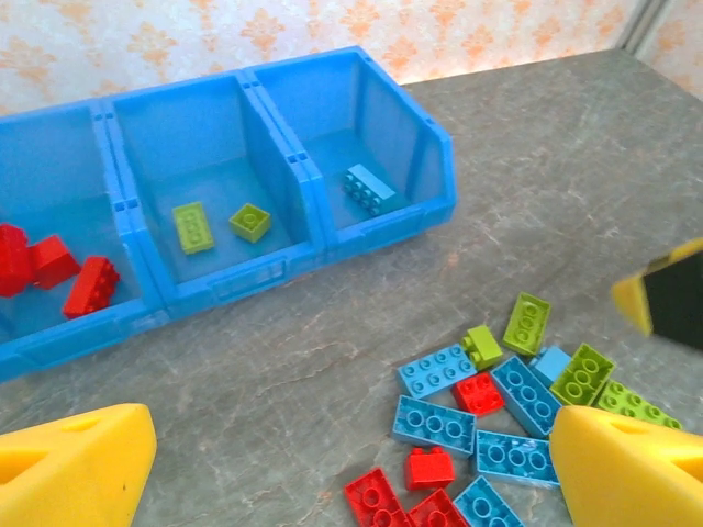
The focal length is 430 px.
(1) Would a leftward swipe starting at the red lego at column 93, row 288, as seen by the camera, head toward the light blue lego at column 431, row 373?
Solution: no
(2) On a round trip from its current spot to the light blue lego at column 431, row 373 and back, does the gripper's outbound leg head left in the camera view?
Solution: no
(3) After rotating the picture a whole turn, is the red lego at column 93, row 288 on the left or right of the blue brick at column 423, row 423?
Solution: left
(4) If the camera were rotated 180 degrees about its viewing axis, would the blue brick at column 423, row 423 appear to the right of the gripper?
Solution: no
